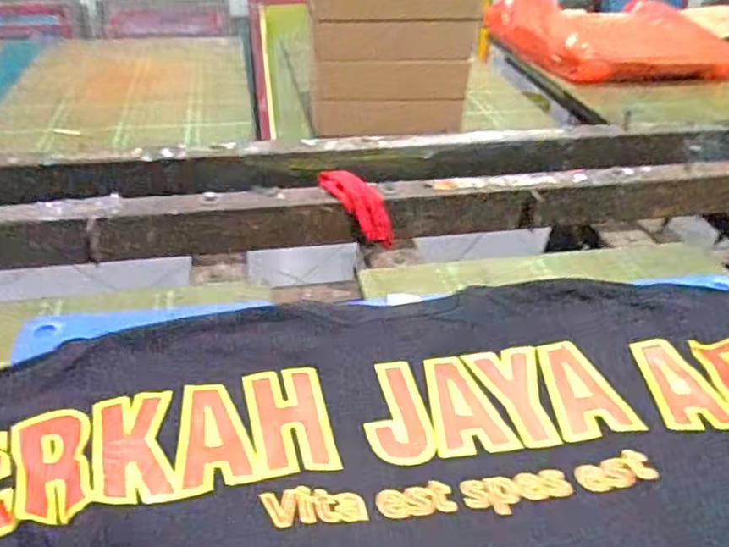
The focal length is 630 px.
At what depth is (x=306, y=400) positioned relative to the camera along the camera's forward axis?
1.585 feet

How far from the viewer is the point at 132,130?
2.891ft

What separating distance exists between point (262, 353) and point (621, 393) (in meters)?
0.292

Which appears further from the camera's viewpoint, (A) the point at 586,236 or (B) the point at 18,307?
(A) the point at 586,236

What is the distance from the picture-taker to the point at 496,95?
1.101 m

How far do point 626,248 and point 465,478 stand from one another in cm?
41.6

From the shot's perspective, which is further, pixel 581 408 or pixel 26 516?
pixel 581 408

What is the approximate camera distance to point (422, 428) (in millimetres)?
472

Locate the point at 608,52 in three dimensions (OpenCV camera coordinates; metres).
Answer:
(0.540, -0.488, 1.385)

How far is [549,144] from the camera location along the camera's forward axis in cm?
83.6

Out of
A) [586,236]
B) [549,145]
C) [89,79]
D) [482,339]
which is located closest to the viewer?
[482,339]

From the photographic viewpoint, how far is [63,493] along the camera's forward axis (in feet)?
1.337

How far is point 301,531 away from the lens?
394 mm

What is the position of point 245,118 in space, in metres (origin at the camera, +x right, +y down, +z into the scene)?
(-0.186, -0.241, 0.977)

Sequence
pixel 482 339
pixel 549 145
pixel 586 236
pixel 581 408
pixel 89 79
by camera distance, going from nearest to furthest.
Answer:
pixel 581 408, pixel 482 339, pixel 586 236, pixel 549 145, pixel 89 79

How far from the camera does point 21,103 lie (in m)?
0.943

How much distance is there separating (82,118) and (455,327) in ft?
2.265

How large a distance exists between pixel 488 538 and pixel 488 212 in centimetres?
41.3

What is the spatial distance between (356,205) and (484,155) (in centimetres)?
23.0

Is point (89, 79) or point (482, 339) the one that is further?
point (89, 79)

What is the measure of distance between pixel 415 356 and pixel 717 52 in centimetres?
117.3

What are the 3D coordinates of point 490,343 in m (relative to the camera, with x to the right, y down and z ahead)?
(0.110, 0.061, 0.547)

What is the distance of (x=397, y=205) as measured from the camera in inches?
28.08
